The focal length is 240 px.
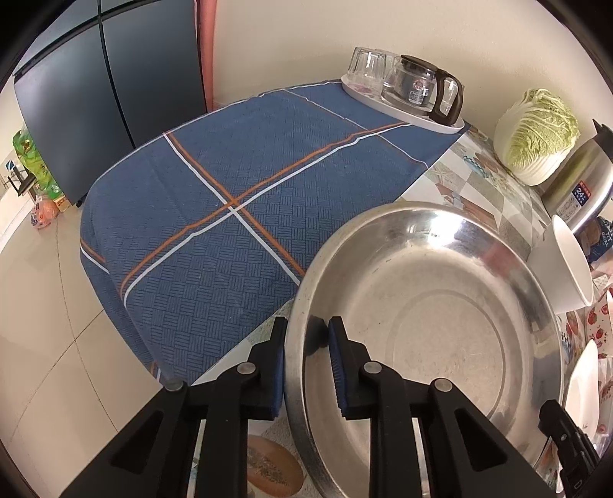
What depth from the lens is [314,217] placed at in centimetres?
18.7

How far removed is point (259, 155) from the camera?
0.738 ft

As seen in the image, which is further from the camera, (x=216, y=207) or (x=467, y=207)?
(x=467, y=207)

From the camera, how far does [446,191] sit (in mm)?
227

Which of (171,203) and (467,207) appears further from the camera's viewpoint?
(467,207)

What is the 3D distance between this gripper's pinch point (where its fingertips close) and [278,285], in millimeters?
37

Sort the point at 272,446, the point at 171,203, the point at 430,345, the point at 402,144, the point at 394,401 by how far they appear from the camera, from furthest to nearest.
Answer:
the point at 402,144 → the point at 171,203 → the point at 430,345 → the point at 272,446 → the point at 394,401

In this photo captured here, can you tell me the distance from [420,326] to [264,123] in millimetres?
284

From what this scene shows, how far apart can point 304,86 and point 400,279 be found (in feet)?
1.321

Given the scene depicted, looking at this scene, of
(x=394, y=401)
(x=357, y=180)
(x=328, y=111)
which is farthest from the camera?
(x=328, y=111)

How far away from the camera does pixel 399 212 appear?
0.155 meters

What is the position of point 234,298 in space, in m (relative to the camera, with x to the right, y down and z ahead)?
(-0.046, 0.023, 0.147)

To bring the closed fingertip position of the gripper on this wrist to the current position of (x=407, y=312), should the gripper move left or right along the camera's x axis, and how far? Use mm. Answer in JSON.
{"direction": "right", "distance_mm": 70}

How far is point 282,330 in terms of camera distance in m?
0.104

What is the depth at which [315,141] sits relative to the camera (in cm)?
24.6

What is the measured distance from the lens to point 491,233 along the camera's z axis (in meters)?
0.155

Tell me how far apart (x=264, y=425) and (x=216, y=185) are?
19.7cm

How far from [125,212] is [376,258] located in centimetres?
23.2

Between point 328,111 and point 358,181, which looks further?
point 328,111

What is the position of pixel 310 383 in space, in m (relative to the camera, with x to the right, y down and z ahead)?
(0.003, 0.060, 0.106)

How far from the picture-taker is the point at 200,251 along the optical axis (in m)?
0.162

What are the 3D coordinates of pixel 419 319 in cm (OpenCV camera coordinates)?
(7.8, 3.8, 14.5)

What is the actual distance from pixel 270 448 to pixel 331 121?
0.351 metres

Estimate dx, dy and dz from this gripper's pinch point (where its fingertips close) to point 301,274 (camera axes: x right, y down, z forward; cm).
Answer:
(-0.3, -2.7, 3.1)

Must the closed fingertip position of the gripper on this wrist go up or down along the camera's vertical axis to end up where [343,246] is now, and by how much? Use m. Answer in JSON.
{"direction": "up", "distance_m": 0.044}

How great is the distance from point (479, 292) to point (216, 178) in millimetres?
259

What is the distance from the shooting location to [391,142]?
26.6cm
